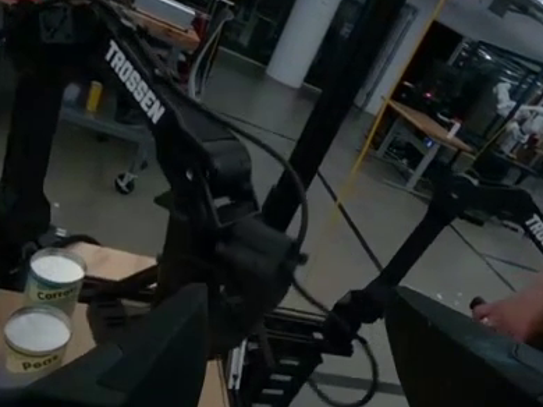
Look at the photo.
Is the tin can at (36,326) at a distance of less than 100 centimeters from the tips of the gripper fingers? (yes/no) yes
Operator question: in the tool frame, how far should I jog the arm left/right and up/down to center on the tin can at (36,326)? left 25.2 centimeters, down 20.1 centimeters
